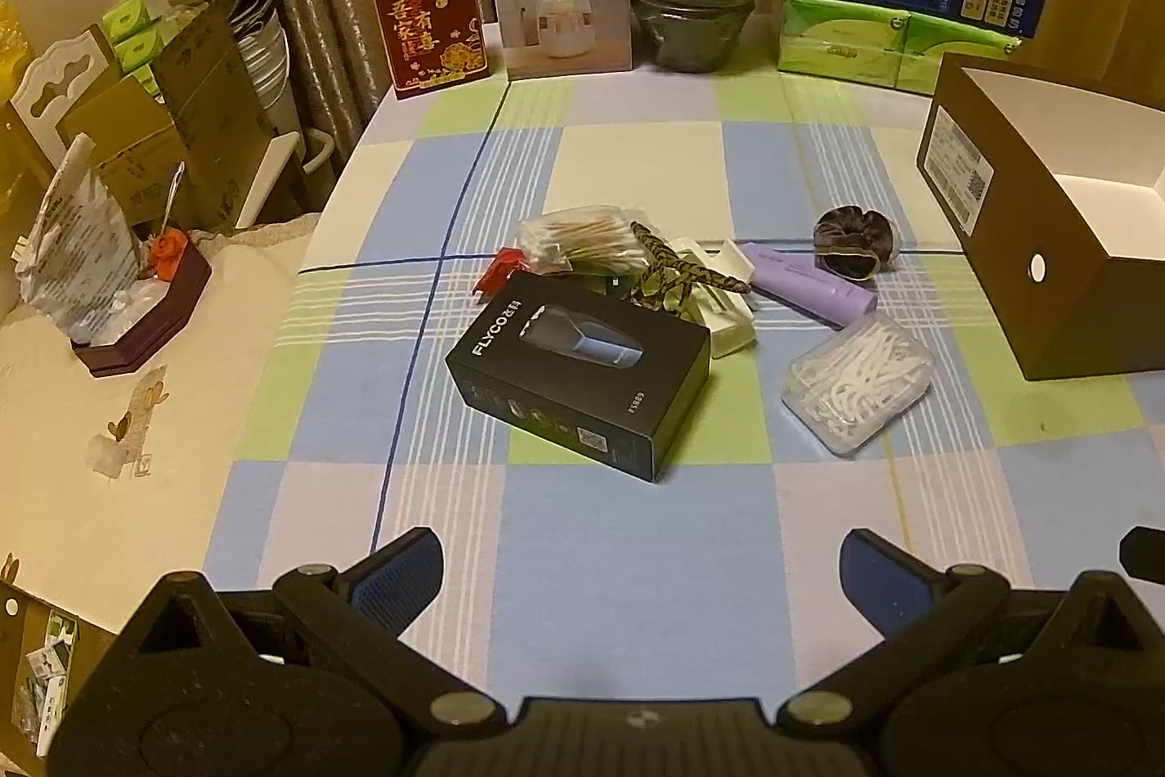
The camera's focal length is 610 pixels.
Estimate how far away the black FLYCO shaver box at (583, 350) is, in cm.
34.1
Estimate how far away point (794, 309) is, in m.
0.396
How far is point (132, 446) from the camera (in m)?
0.650
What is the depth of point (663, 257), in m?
0.366
